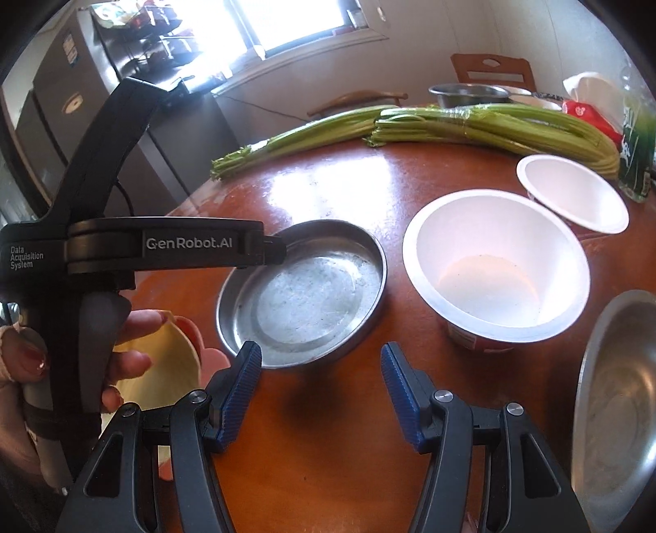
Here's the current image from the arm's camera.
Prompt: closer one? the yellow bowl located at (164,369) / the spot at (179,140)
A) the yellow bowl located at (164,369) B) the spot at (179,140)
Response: A

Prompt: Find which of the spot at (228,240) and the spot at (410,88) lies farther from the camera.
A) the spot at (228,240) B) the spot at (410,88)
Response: B

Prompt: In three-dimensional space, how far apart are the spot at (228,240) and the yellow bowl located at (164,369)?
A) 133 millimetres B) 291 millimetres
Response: A

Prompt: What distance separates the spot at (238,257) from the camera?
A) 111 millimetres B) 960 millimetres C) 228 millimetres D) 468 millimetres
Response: A

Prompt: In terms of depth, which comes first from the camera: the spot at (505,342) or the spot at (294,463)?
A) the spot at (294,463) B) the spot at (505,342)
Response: B

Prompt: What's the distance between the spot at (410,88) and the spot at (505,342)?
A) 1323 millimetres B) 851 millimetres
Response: A

